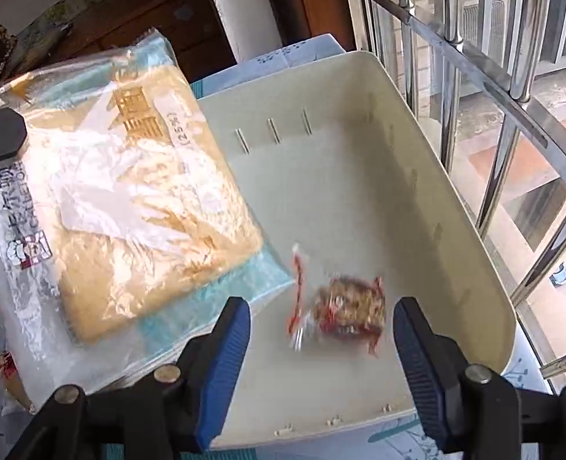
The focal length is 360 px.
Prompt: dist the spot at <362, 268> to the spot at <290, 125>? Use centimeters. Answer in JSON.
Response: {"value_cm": 18.3}

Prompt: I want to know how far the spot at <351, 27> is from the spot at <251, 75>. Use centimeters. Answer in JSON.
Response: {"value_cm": 31.1}

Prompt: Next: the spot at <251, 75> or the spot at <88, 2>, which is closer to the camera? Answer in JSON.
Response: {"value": "spot at <251, 75>"}

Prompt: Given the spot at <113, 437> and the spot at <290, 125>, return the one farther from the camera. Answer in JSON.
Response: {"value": "spot at <290, 125>"}

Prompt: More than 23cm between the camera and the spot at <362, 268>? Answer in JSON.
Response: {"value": true}

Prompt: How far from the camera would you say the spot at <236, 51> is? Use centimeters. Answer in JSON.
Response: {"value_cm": 68.7}

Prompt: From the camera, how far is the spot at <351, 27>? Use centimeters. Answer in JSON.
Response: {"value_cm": 64.9}

